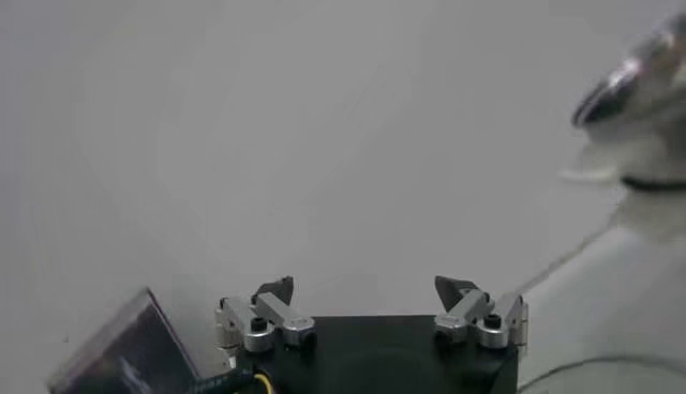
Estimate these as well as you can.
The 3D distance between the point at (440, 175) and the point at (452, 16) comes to 10.3 in.
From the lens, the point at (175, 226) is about 29.2 in away.
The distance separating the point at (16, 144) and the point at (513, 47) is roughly 40.9 in.
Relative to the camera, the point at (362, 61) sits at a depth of 24.4 in.
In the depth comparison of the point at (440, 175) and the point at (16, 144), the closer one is the point at (440, 175).
